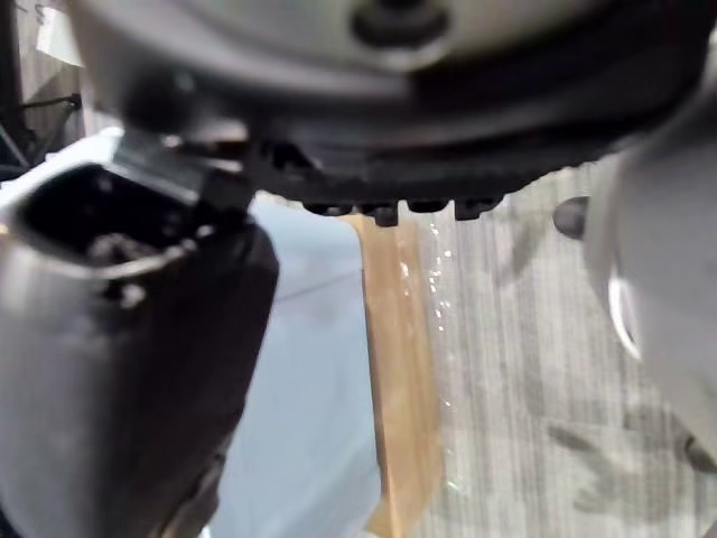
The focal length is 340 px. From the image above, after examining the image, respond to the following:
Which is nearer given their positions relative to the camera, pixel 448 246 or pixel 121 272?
pixel 121 272

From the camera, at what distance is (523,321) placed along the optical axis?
0.60m

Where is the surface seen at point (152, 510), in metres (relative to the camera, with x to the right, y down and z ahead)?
(-0.030, 0.033, 0.047)

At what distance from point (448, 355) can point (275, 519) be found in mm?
418

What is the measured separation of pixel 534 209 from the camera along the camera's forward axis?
563mm

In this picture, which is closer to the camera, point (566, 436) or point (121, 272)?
point (121, 272)

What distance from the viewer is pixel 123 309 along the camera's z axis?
0.126 ft

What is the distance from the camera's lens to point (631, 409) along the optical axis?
0.56 m

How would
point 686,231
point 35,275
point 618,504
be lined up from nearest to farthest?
point 35,275, point 686,231, point 618,504

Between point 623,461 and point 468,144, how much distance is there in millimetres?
751

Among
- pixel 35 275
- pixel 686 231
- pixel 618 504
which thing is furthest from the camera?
pixel 618 504

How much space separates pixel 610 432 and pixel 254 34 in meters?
0.74

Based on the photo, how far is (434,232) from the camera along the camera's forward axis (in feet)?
2.14

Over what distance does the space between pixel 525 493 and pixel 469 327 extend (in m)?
0.34

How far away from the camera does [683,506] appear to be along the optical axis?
1.743 ft

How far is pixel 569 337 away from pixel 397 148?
2.100ft

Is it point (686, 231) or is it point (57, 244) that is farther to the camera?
point (686, 231)

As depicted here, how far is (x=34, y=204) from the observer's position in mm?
38

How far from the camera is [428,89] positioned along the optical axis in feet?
0.13

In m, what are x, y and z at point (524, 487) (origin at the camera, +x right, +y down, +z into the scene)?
(0.304, 0.405, 0.653)

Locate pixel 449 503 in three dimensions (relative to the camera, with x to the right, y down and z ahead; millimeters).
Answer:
(179, 489, 732)

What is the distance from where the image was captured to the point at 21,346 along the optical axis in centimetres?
3.8
